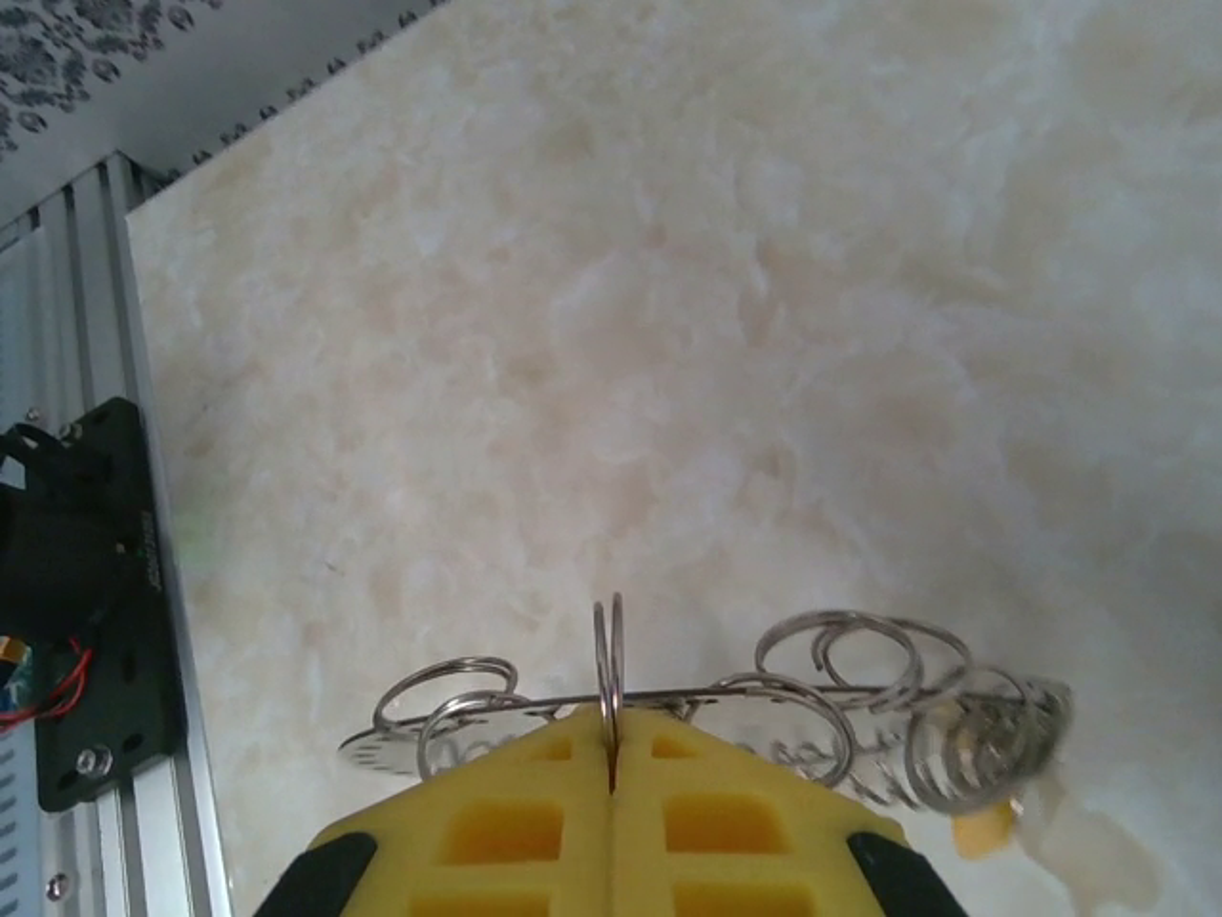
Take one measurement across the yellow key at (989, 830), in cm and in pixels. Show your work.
Physical size ~ 1.8 cm
Edge pixels: (953, 842), (1015, 822)
Size in the image = sqrt((1015 - 953)**2 + (842 - 822)**2) = 65 px
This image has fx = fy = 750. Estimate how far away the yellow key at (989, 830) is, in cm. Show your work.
Depth = focal length * physical size / size in the image = 750 * 1.8 / 65 = 20.8 cm
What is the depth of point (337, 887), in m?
0.057
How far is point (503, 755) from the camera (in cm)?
7.8
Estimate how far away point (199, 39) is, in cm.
47.6
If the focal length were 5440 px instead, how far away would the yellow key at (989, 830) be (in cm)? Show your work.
Depth = focal length * physical size / size in the image = 5440 * 1.8 / 65 = 150.6 cm
